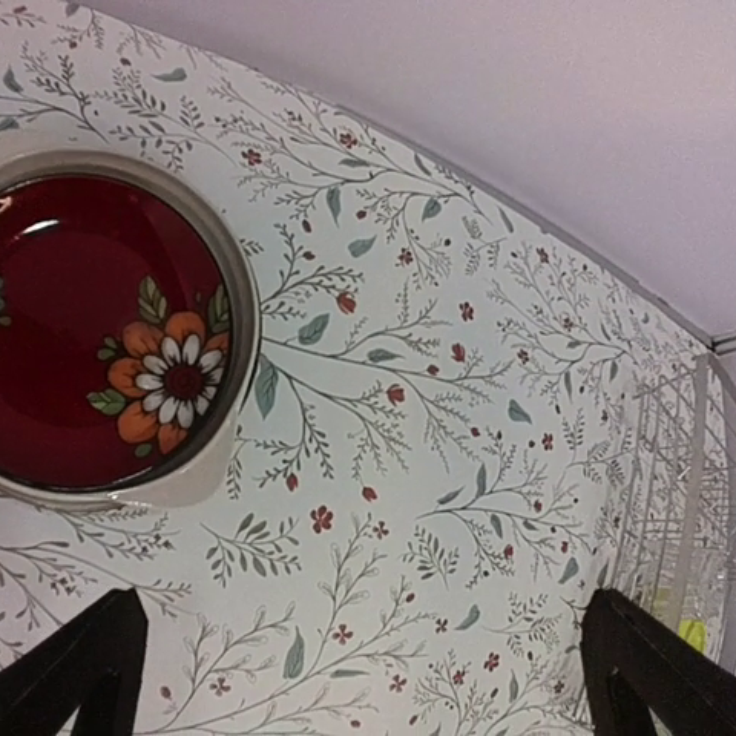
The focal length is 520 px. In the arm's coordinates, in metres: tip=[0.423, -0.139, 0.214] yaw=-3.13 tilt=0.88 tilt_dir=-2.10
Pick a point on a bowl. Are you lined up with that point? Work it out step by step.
Bowl: at (82, 305)
Spot straight below the gripper: (163, 542)
Gap right in the picture ≈ -0.060 m
Gap up in the picture ≈ 0.114 m
Picture right, in the arm's axes = (cos(yaw), sin(yaw)) = (cos(-3.13), sin(-3.13)) = (-1.000, -0.012)
Picture up, in the arm's axes = (-sin(yaw), cos(yaw)) = (0.012, -1.000)
Move = gap right × picture right + gap up × picture up = -0.060 × (-1.000, -0.012) + 0.114 × (0.012, -1.000) = (0.061, -0.113) m
New position = tip + move = (0.423, -0.139) + (0.061, -0.113) = (0.484, -0.252) m
Length of the move = √(0.061² + (-0.113)²) = 0.128 m
Lined up (within 0.02 m)? 0.128 ≥ 0.02, so no
